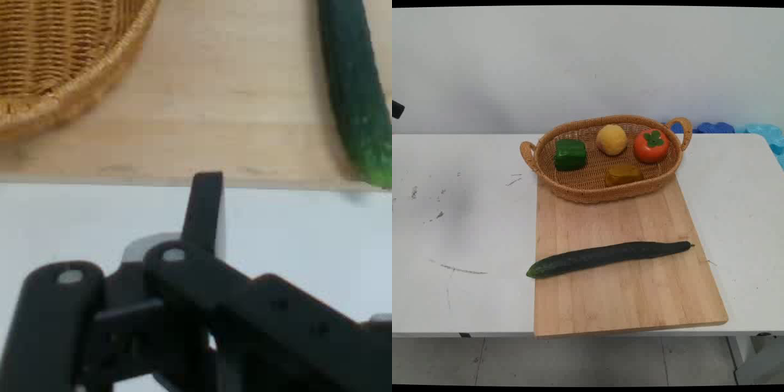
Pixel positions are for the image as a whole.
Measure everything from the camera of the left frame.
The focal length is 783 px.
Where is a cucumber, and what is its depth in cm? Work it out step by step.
Position in the image: (352, 13)
Endpoints: (317, 16), (364, 7)
Span in the image = √((364 − 317)² + (16 − 7)²) = 48 px
True span ≈ 3.8 cm
Distance from the camera = focal length × true span ÷ span in the image = 783 × 3.8 ÷ 48 = 62.0 cm
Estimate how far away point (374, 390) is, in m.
0.094
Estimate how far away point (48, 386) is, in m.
0.102
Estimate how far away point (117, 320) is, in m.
0.127
